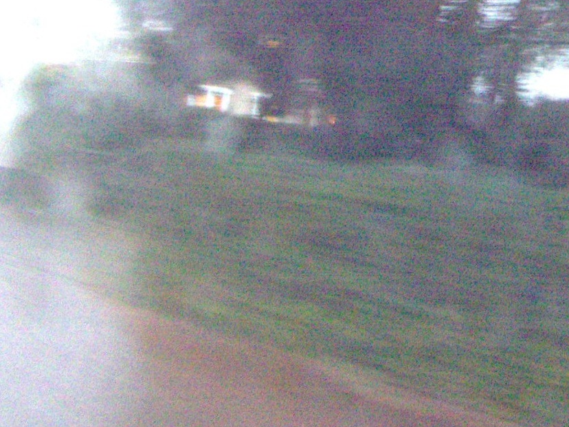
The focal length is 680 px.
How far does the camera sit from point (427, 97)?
5.06 metres

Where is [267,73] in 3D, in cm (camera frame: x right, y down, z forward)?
(-23, -200, 1006)

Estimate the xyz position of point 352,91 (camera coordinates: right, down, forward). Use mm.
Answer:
(591, -1006, 5778)

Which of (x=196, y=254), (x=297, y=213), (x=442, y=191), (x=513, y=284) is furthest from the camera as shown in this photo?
(x=196, y=254)

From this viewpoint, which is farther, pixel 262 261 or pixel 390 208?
pixel 262 261

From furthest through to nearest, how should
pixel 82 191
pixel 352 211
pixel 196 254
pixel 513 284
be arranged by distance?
pixel 82 191 > pixel 196 254 > pixel 352 211 > pixel 513 284

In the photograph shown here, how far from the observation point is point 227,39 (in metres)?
9.00

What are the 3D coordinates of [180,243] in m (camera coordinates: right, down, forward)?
(-0.77, 0.22, 5.34)

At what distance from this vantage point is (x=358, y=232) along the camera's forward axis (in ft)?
14.0

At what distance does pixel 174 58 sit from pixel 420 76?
4.56 meters

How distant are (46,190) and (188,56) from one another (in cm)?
354

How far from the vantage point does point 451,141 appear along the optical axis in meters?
5.05

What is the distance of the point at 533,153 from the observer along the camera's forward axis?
6.34 meters

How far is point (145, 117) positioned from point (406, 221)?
9163 millimetres

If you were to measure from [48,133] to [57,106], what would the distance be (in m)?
0.45

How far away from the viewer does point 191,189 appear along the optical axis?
5257 mm

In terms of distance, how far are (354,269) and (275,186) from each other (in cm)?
87

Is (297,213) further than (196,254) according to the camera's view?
No

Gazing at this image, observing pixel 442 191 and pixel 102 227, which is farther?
pixel 102 227

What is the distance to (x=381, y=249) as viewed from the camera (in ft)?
13.5

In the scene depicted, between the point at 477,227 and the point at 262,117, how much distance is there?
706cm

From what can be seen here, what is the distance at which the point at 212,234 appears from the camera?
16.9ft

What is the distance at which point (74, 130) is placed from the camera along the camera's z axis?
11217mm
